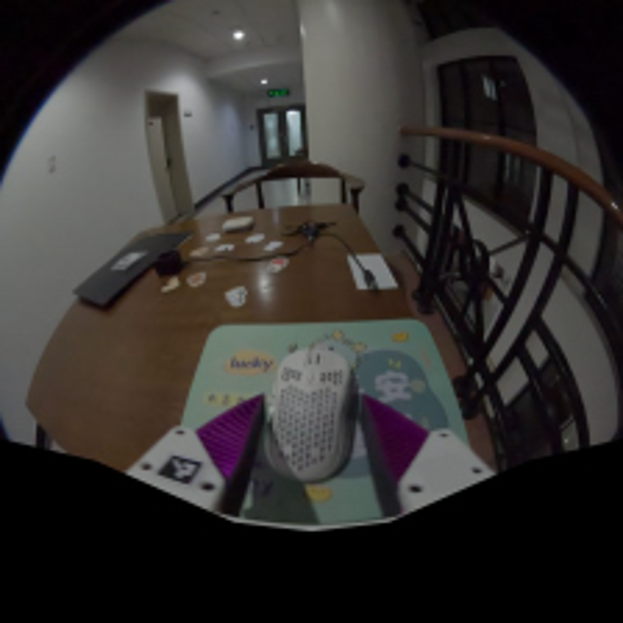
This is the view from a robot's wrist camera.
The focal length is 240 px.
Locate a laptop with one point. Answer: (x=118, y=273)
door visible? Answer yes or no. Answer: Yes.
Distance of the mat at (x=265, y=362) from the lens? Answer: 245 mm.
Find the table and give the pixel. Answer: (x=140, y=349)
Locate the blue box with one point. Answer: This photo doesn't show any blue box.
